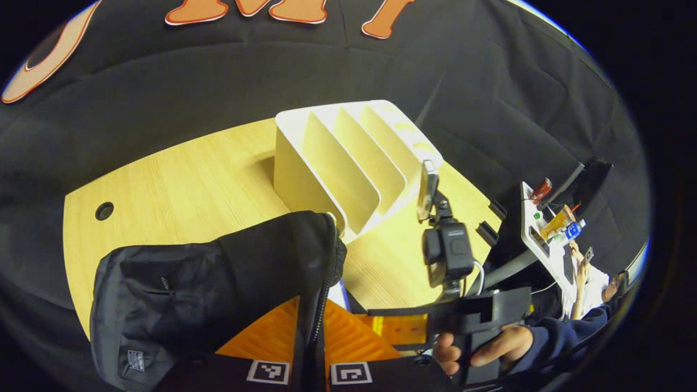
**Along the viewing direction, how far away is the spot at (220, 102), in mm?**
473 mm

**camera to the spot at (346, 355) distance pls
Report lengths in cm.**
7.3 cm

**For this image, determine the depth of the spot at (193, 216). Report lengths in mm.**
376 mm

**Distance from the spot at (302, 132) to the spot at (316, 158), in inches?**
2.7 in

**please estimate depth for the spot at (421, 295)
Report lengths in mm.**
424 mm

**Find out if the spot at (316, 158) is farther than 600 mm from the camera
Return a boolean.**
false

